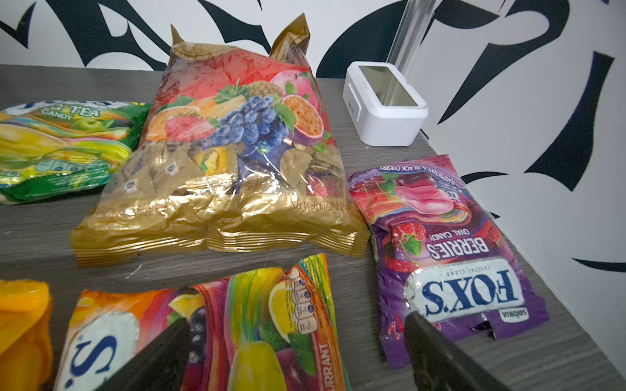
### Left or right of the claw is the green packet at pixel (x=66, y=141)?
Left.

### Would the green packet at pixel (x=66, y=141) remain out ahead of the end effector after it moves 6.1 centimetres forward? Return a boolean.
True

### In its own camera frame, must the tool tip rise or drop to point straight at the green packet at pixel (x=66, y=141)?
Up.

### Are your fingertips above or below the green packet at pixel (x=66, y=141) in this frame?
Below.

